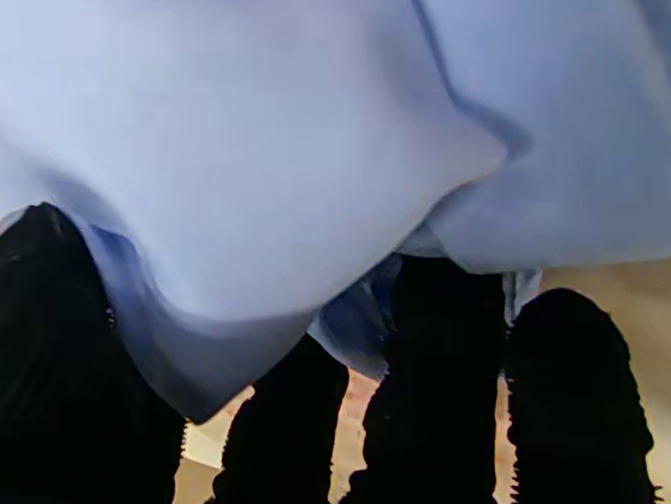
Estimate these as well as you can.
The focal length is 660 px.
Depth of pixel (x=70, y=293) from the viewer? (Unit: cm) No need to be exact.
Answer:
7 cm
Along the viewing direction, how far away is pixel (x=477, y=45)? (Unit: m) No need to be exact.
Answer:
0.09 m
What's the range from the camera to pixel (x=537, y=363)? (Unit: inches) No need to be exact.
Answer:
4 in
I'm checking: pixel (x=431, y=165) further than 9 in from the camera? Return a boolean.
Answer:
false
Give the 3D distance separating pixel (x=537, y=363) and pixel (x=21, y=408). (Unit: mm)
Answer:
81 mm
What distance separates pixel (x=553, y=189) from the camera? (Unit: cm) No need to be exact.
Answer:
10 cm
